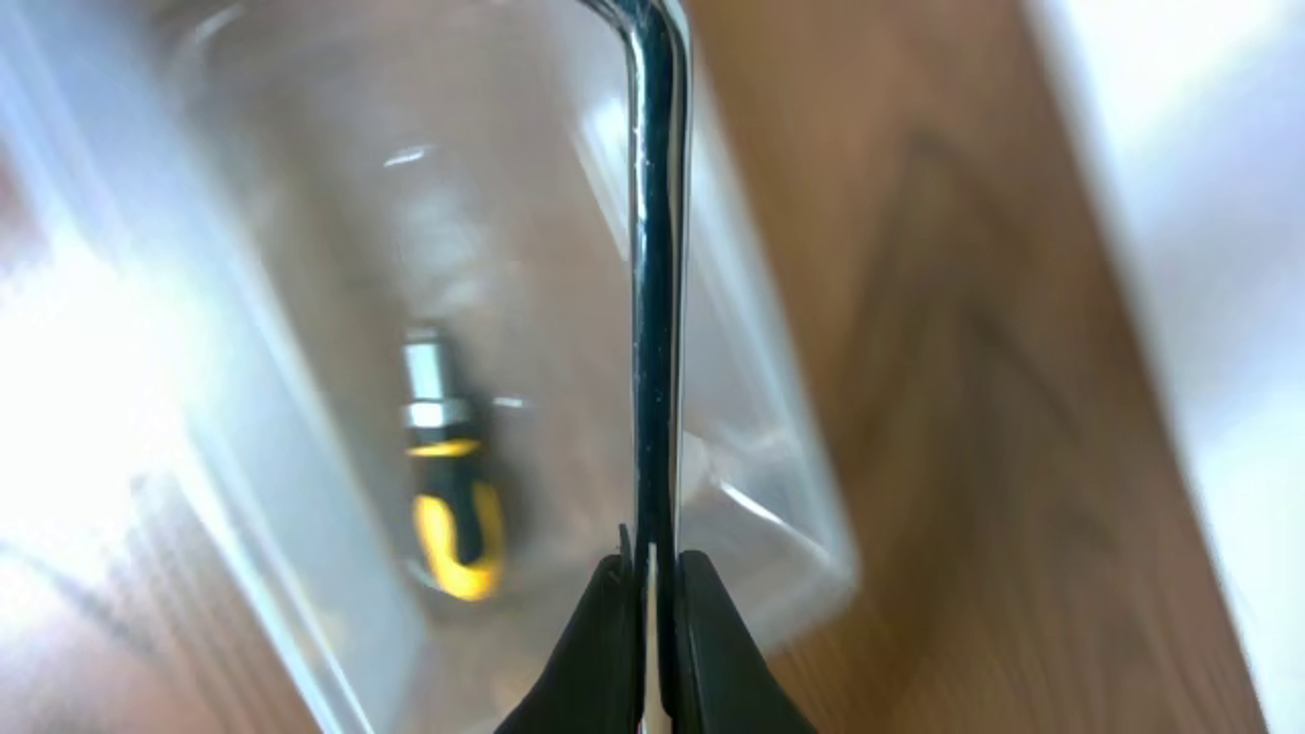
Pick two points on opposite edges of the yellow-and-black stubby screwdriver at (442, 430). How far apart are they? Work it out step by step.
Real span ≈ 12.6 cm
Opposite edges: (425, 324), (471, 599)
Span in pixels = sqrt((471 - 425)^2 + (599 - 324)^2) = 279 px
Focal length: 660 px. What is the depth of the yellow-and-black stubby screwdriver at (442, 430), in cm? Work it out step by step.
Depth = focal length * real span / span in pixels = 660 * 12.6 / 279 = 29.8 cm
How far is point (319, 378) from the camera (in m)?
0.286
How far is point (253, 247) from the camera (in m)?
0.276
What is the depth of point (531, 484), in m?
0.310
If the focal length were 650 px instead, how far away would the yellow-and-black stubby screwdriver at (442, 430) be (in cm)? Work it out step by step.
Depth = focal length * real span / span in pixels = 650 * 12.6 / 279 = 29.4 cm
